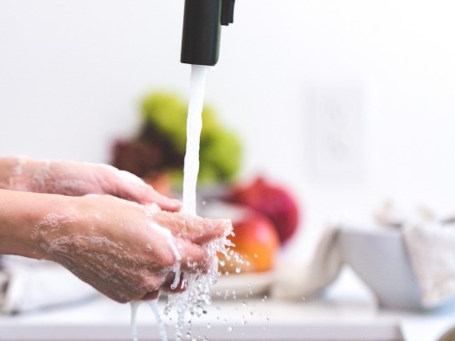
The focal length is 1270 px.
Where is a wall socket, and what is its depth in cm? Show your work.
Location: (335, 131)
Edge pixels: (332, 86), (336, 180)
Apparent size = √((336 − 332)² + (180 − 86)²) = 94 px
Actual size ≈ 11.2 cm
Distance = focal length × actual size / apparent size = 1270 × 11.2 / 94 = 151.3 cm
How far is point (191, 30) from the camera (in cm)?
86.1
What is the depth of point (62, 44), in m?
1.516
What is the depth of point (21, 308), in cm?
114.6
